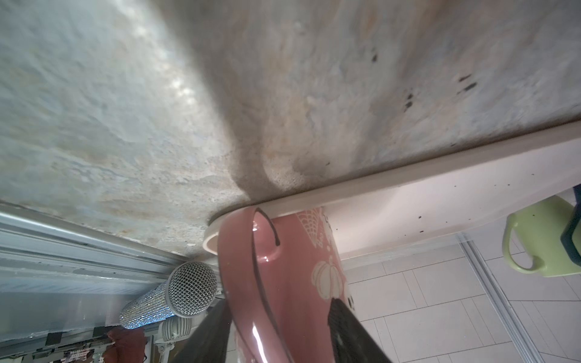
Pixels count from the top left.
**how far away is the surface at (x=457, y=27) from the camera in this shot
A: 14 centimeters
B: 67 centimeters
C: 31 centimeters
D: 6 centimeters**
D

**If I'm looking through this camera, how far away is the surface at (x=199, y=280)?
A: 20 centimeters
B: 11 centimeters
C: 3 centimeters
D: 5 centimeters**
A

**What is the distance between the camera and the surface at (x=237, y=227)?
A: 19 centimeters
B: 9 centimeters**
B

